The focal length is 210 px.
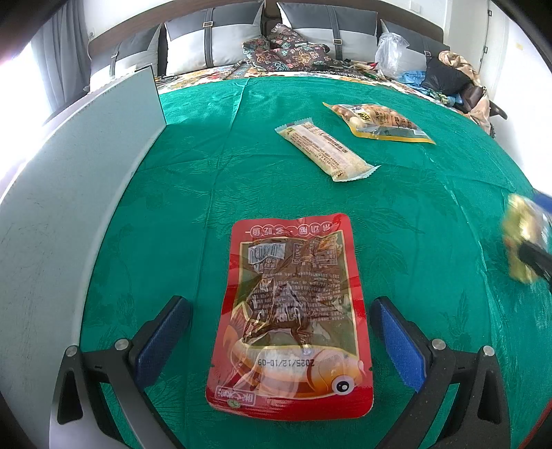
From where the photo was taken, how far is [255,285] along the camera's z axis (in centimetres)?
10.7

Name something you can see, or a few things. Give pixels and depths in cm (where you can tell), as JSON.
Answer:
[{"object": "red snack pouch", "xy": [293, 311], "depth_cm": 9.7}, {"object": "pale snack bar", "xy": [324, 152], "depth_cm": 17.4}, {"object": "yellow-edged nut packet", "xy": [376, 122], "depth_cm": 20.2}, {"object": "green cloth", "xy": [214, 145], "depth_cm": 19.7}, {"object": "white board", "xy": [69, 193]}]

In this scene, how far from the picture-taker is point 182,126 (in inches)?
9.08

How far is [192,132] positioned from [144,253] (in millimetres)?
166

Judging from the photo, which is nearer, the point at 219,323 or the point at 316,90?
the point at 219,323

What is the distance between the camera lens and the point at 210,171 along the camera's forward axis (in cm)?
17.2

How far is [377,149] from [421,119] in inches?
7.99

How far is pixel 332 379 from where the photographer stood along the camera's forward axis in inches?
2.90

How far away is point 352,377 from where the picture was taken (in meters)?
0.07

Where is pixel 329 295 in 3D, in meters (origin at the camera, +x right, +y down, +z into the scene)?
(0.025, 0.029, 0.101)

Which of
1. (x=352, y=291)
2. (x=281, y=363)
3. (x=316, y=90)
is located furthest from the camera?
(x=316, y=90)

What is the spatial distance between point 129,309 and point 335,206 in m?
0.16

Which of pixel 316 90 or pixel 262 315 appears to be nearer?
pixel 262 315

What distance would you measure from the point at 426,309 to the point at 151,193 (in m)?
0.23

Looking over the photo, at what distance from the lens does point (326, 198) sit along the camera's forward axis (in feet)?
0.50

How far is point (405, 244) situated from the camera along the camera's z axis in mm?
130

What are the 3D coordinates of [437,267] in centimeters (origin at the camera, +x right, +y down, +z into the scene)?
(11.3, 2.1, 11.9)

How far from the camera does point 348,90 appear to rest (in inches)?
12.72
